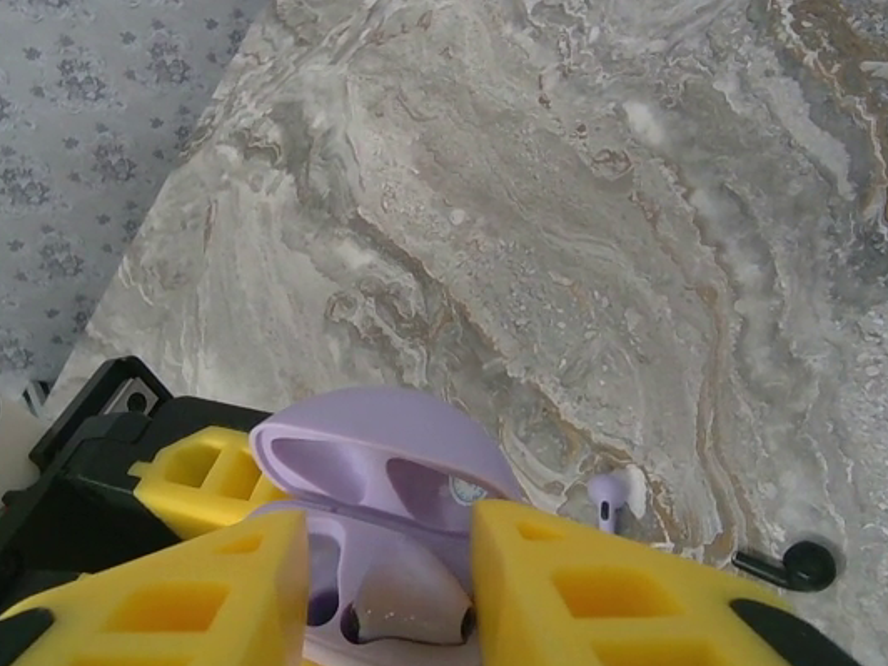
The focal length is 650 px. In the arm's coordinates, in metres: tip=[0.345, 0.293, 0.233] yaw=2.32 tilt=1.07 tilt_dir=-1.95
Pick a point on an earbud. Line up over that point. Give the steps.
Earbud: at (807, 570)
Where the gripper would land: (417, 538)
Offset right in the image ≈ 0.023 m
Offset up in the image ≈ 0.002 m
Image right, in the arm's axes = (cos(yaw), sin(yaw)) = (cos(2.32), sin(2.32)) = (-0.681, 0.732)
Image up, in the arm's axes = (-sin(yaw), cos(yaw)) = (-0.732, -0.681)
Move = offset right · image right + offset up · image up = 0.023 · (-0.681, 0.732) + 0.002 · (-0.732, -0.681) = (-0.017, 0.015) m
Target = tip + move = (0.345, 0.293) + (-0.017, 0.015) = (0.328, 0.308) m
Length of the move = √((-0.017)² + 0.015²) = 0.023 m
Lined up before moving (within 0.02 m)? 0.023 ≥ 0.02, so no
